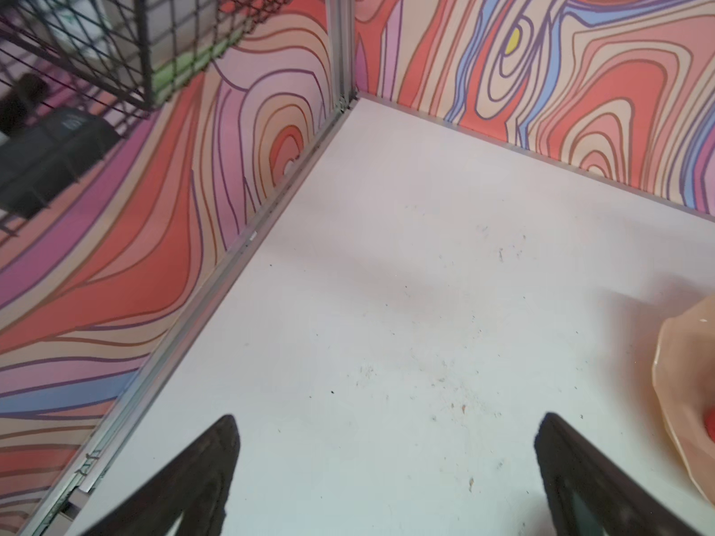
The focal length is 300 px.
Query: Point (90, 449) to point (670, 496), how far? (in millimeters)
Result: 601 mm
Query: Given point (591, 489) and point (90, 449), return the one farther from the camera.
Result: Point (90, 449)
Query: Tell me the distance from the viewpoint to point (513, 461). (in millimeters)
Result: 296 mm
Query: From the camera, how far is point (524, 29)? (in millimeters)
Result: 409 mm
Query: Distance between point (317, 372) and point (337, 313) please
(in millimeters)
Result: 67 mm
Query: Estimate how far from the lens point (670, 496) is. (in millimeters)
Result: 278 mm
Query: Give me the range from the camera to point (337, 313). (in millimeters)
Result: 370 mm
Query: What's the depth of point (317, 372) in this frame? (in millimeters)
Result: 340 mm
